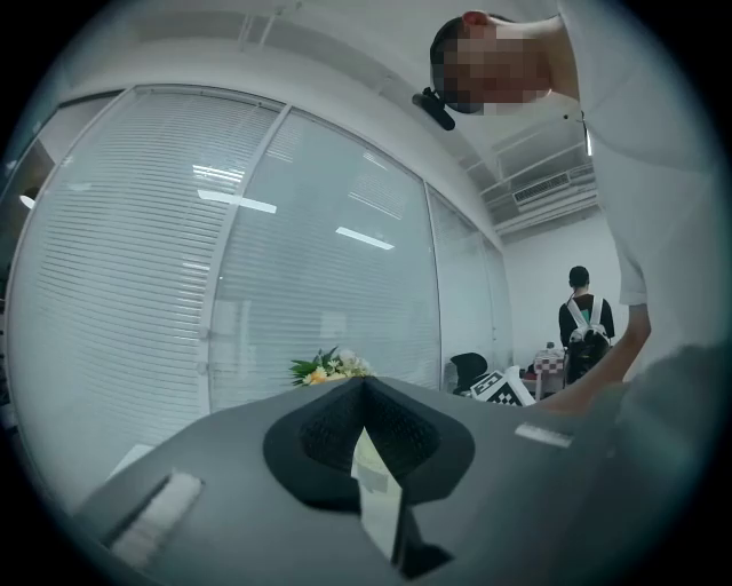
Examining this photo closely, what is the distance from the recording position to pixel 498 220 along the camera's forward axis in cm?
257.6

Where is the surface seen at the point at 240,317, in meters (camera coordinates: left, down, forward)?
(0.374, 0.075, 0.439)

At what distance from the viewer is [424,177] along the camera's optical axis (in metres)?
1.25

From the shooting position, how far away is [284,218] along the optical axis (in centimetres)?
56.5

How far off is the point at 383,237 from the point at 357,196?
244mm

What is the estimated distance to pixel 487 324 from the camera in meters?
1.49

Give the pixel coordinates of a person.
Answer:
(581, 316)

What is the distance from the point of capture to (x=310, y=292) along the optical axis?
57.9 centimetres

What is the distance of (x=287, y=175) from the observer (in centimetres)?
59.4

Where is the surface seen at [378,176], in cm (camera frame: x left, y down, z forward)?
(-6.0, -68.5, 91.2)

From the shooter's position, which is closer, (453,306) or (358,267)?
(358,267)

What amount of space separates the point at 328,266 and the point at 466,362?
945 mm

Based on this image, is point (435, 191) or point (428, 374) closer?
point (428, 374)

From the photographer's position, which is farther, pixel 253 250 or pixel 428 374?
pixel 428 374

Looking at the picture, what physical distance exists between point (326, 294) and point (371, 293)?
0.20 m

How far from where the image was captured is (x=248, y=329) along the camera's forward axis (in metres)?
0.45

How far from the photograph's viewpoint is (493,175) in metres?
2.01

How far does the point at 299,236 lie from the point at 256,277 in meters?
0.21
